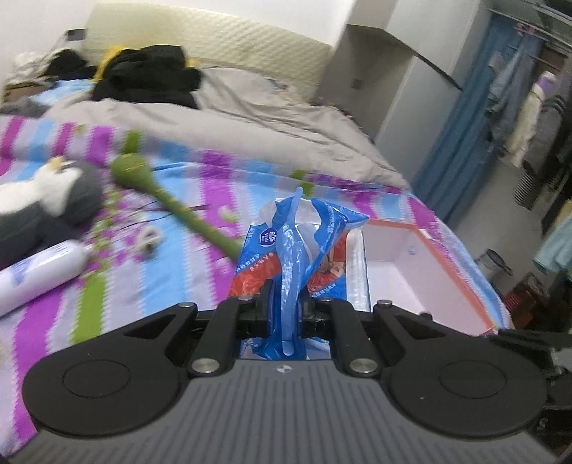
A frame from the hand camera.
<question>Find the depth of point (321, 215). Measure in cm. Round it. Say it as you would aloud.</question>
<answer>sixteen centimetres</answer>
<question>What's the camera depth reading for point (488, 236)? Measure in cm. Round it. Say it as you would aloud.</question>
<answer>one hundred eighty-seven centimetres</answer>
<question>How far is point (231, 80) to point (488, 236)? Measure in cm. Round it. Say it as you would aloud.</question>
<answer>two hundred thirty-three centimetres</answer>
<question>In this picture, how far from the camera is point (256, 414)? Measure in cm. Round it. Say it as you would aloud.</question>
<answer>four centimetres</answer>
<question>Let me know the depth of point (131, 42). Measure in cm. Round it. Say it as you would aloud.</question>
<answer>one hundred twenty-six centimetres</answer>
